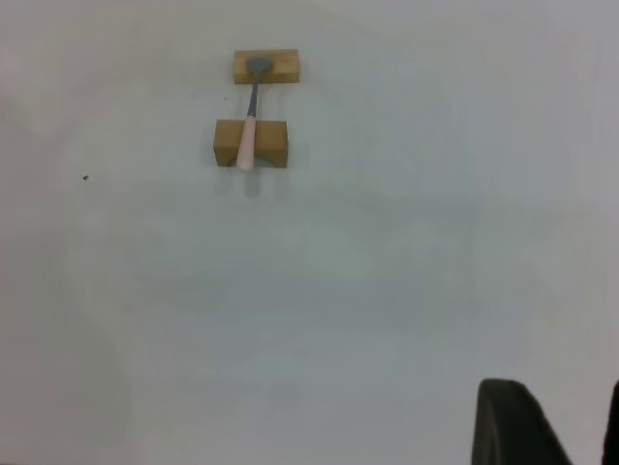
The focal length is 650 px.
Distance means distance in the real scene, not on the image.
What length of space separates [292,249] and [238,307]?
0.219 feet

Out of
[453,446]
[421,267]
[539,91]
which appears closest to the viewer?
[453,446]

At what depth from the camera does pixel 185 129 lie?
0.587 metres

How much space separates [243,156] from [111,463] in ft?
0.830

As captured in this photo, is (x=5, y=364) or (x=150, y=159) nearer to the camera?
(x=5, y=364)

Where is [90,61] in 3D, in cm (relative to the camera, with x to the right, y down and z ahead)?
(-20.9, -16.3, 62.5)

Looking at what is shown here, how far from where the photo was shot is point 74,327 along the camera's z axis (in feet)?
1.610

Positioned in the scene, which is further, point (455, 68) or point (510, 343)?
point (455, 68)

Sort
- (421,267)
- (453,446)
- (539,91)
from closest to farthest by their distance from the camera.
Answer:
(453,446) → (421,267) → (539,91)

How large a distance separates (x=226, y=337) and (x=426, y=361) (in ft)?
0.495

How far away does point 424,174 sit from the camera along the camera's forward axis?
1.856ft

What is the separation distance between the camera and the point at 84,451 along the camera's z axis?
446 mm

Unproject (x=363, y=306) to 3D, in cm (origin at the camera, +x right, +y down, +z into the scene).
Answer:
(4.2, 5.8, 50.2)

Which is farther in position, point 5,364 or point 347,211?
point 347,211

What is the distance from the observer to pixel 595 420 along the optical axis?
46.2cm

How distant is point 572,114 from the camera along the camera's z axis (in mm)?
600

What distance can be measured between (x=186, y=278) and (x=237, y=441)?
0.438 feet

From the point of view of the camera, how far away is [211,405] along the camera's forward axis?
46.3 centimetres

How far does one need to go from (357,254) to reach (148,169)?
0.646 feet

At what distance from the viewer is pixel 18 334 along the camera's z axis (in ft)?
1.601

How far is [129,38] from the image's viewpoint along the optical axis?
2.100ft

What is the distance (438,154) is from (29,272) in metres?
0.355

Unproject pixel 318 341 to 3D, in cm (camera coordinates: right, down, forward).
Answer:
(0.6, 8.3, 48.8)
